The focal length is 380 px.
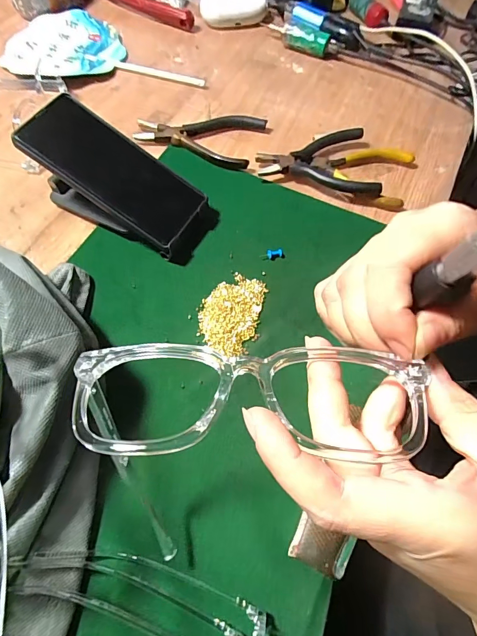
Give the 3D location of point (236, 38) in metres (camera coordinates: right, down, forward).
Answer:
(-0.003, -0.396, 0.559)

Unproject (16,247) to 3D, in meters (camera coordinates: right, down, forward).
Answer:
(-0.218, -0.068, 0.369)

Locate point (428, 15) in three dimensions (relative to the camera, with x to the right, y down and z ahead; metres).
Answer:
(0.261, -0.413, 0.545)

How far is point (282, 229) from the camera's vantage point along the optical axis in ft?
1.271

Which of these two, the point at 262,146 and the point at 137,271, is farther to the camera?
the point at 262,146

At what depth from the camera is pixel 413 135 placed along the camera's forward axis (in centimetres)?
46.8

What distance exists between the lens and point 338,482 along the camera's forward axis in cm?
11.7

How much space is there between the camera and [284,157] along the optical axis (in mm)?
407

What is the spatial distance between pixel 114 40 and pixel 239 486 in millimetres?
586

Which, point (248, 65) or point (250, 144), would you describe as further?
point (248, 65)

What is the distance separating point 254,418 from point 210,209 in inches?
11.86

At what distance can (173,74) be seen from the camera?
0.492 metres

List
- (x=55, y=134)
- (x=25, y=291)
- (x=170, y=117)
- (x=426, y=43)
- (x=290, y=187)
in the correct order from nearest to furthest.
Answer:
(x=25, y=291), (x=55, y=134), (x=290, y=187), (x=170, y=117), (x=426, y=43)

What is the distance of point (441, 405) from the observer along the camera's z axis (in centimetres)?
15.1

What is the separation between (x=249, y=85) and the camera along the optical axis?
507 mm

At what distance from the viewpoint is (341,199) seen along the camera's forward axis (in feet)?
1.334

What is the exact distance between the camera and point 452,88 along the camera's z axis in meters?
0.486

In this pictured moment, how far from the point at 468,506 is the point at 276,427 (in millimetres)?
63

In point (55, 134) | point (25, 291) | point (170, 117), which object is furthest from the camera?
point (170, 117)

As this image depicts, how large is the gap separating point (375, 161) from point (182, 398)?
0.341m

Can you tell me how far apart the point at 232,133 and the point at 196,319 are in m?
0.247

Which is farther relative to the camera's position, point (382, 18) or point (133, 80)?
point (382, 18)

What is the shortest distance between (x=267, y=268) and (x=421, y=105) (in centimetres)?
33.2
